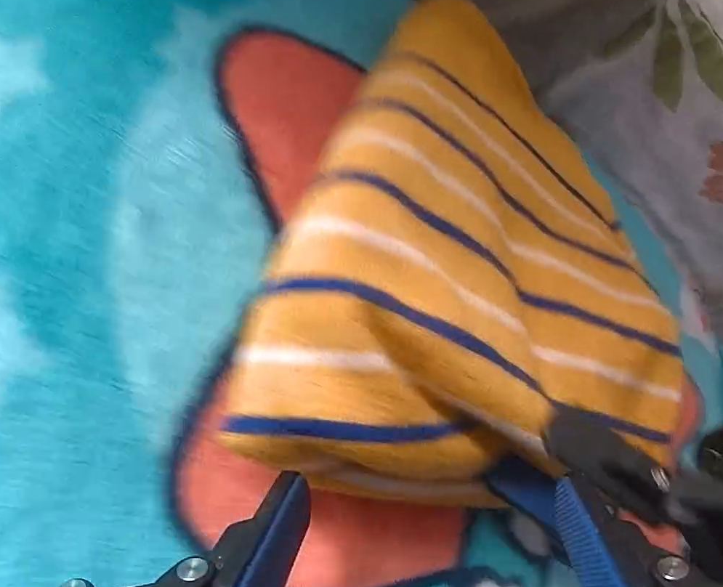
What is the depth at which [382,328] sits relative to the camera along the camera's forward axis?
13.0cm

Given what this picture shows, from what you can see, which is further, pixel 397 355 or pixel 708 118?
pixel 708 118

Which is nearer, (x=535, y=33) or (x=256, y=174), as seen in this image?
(x=256, y=174)

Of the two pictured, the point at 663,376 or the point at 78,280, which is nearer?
the point at 78,280

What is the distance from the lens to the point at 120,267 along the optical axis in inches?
5.73

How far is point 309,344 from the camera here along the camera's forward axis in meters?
0.125

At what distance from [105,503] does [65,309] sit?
6.6cm

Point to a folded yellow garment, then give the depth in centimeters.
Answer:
(455, 280), 14.7 centimeters

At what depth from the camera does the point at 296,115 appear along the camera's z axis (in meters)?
0.210

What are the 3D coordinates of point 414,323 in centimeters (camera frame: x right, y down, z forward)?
(1.6, 0.9, 13.2)

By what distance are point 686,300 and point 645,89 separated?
0.276 m

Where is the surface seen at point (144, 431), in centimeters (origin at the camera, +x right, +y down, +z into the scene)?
(-7.5, 4.3, 13.2)

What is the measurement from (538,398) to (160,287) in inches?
5.50

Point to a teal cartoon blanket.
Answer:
[41,237]

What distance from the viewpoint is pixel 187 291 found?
0.156 meters

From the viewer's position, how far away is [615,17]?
28.2 cm

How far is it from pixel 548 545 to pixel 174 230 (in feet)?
0.811

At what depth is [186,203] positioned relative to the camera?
167 millimetres

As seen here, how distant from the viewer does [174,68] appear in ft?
0.592
